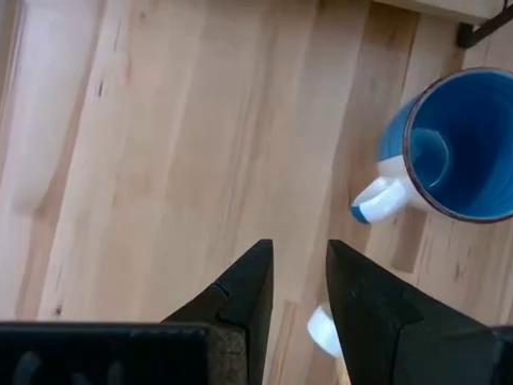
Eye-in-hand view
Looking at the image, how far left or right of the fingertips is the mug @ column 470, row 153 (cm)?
13.8 right
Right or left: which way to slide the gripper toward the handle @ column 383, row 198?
right
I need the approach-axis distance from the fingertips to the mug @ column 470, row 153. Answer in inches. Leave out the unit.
6.2
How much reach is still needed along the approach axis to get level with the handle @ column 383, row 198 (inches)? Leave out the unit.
4.1
